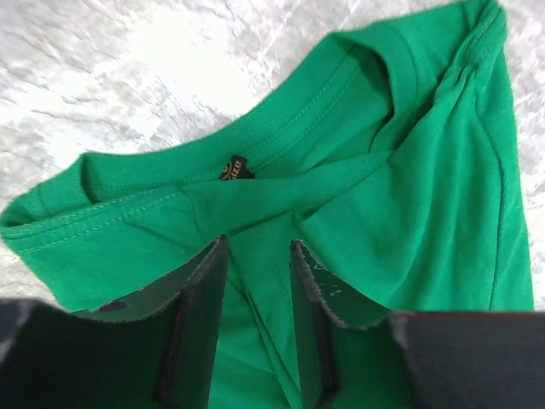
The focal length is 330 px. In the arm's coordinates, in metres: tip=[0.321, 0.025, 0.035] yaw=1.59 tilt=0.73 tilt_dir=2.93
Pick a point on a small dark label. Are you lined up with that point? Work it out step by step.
Small dark label: at (235, 169)
Going straight down, the gripper lands at: (253, 237)
Error right in the picture ≈ -0.008 m
Error up in the picture ≈ 0.033 m
Picture right, in the arm's axes = (cos(yaw), sin(yaw)) = (cos(1.59), sin(1.59)) = (-0.019, 1.000)
Picture up, in the arm's axes = (-sin(yaw), cos(yaw)) = (-1.000, -0.019)
Move = error right × picture right + error up × picture up = -0.008 × (-0.019, 1.000) + 0.033 × (-1.000, -0.019) = (-0.033, -0.009) m
Goal = tip + move = (0.321, 0.025) + (-0.033, -0.009) = (0.288, 0.016) m
Length of the move = √((-0.033)² + (-0.009)²) = 0.034 m
Lined up (within 0.02 m)? 0.034 ≥ 0.02, so no
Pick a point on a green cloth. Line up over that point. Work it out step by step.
Green cloth: at (379, 152)
Going straight down, the gripper lands at: (253, 237)
Error right in the picture ≈ 0.065 m
Error up in the picture ≈ 0.042 m
Picture right, in the arm's axes = (cos(yaw), sin(yaw)) = (cos(1.59), sin(1.59)) = (-0.019, 1.000)
Picture up, in the arm's axes = (-sin(yaw), cos(yaw)) = (-1.000, -0.019)
Move = error right × picture right + error up × picture up = 0.065 × (-0.019, 1.000) + 0.042 × (-1.000, -0.019) = (-0.043, 0.064) m
Goal = tip + move = (0.321, 0.025) + (-0.043, 0.064) = (0.278, 0.089) m
Length of the move = √((-0.043)² + 0.064²) = 0.077 m
Lined up before moving (within 0.02 m)? 0.077 ≥ 0.02, so no
